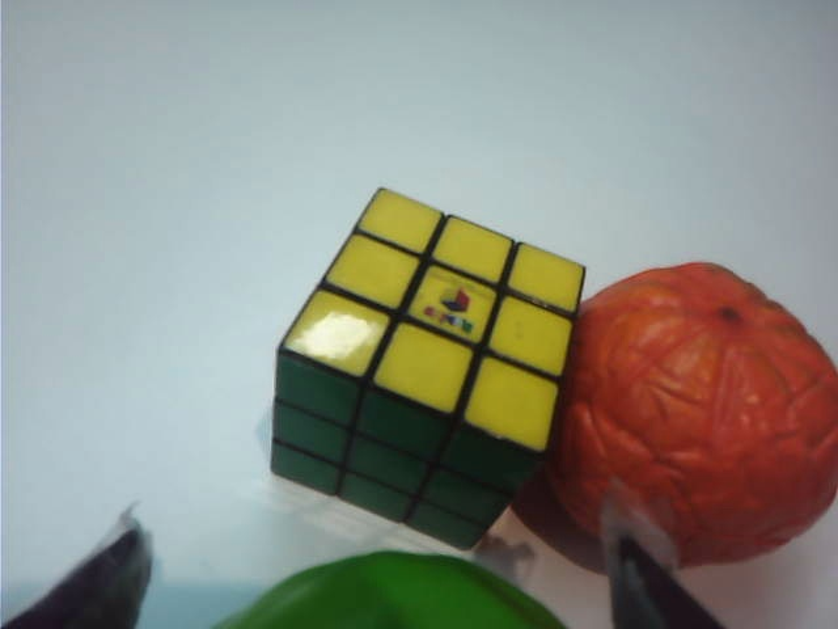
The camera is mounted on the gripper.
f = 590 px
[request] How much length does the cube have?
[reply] 7.8 cm.
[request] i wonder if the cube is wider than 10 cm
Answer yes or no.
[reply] No.
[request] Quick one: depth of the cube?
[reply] 12.0 cm.
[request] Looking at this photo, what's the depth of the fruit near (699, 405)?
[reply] 12.0 cm.
